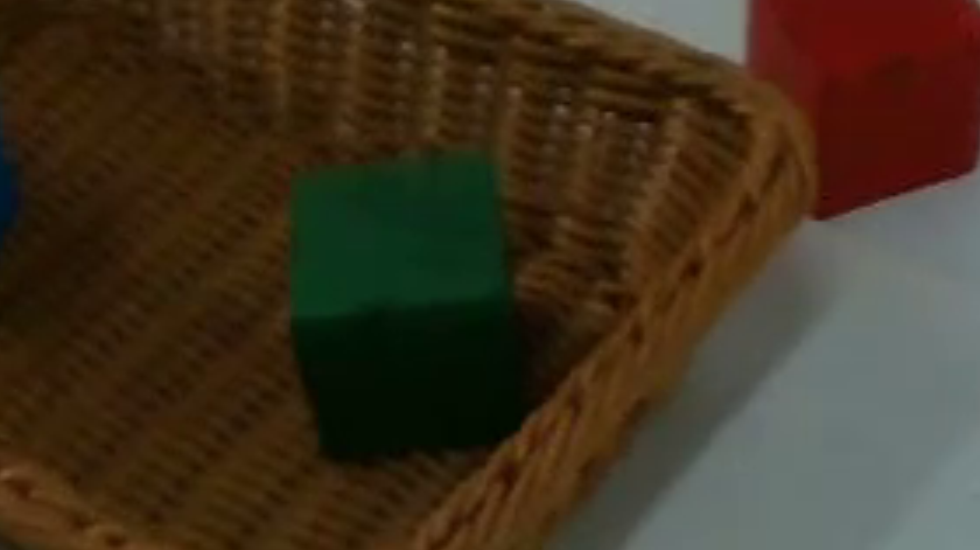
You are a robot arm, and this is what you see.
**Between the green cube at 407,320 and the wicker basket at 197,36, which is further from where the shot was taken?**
The wicker basket.

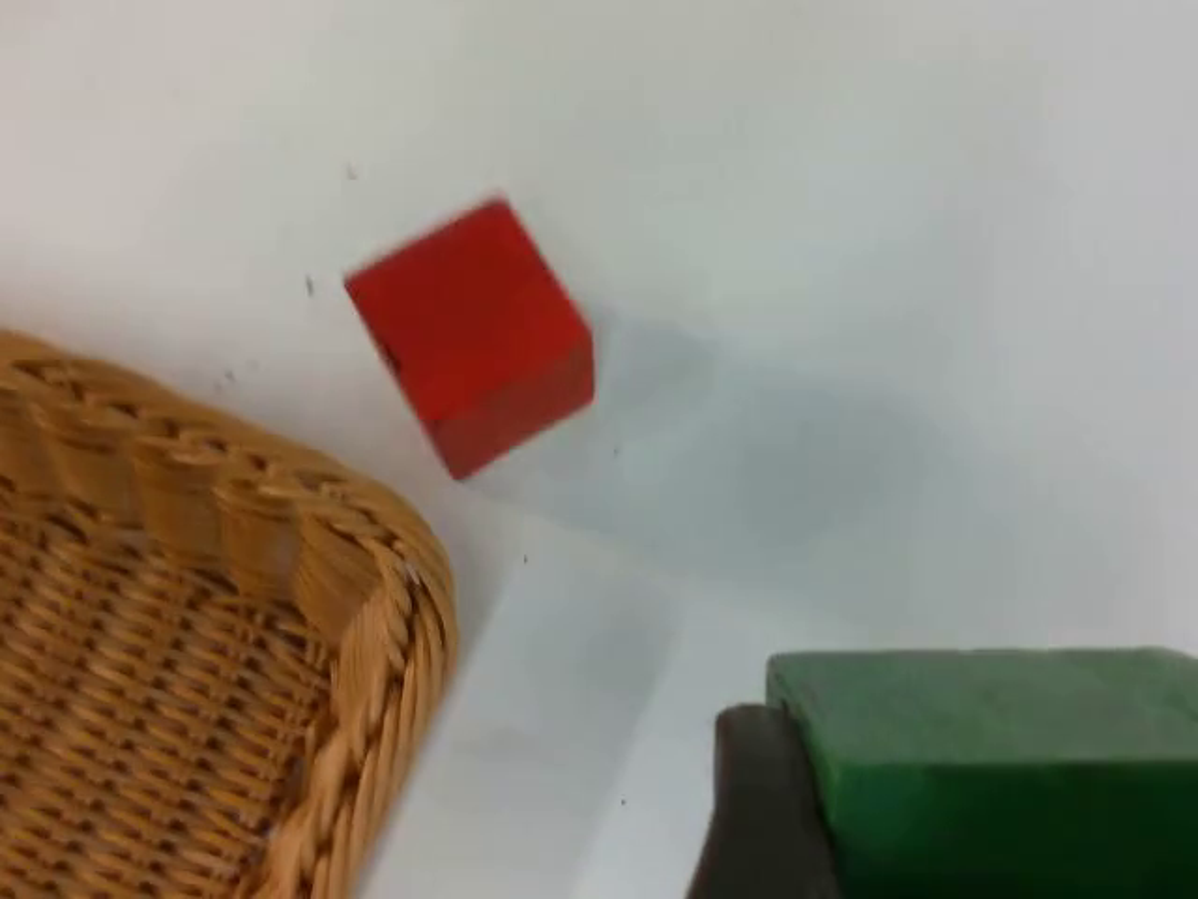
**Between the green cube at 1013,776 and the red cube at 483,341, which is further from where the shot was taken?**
The red cube.

